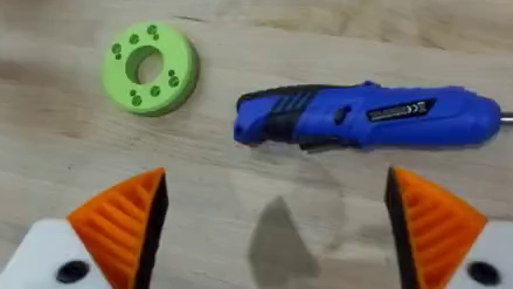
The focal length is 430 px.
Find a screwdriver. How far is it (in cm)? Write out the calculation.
Position in the image: (373, 115)
Edge pixels: (236, 118), (503, 111)
Size in the image = √((503 - 236)² + (118 - 111)²) = 267 px
Physical size ≈ 20.1 cm
Distance from the camera = focal length · physical size / size in the image = 430 · 20.1 / 267 = 32.4 cm
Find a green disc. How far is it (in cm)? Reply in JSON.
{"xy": [151, 67], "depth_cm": 40.9}
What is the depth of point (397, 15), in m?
0.374
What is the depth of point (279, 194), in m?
0.367
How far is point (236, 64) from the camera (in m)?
0.395
